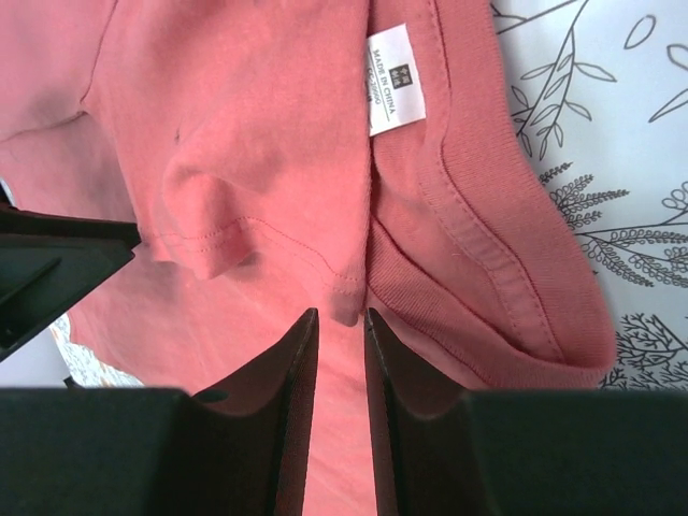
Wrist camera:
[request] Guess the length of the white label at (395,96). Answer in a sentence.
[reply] I'd put the white label at (395,96) at 1.0 inches.
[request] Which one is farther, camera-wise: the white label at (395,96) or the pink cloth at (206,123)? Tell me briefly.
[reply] Looks like the pink cloth.
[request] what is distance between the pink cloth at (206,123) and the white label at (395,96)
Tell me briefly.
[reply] Around 3.0 inches.
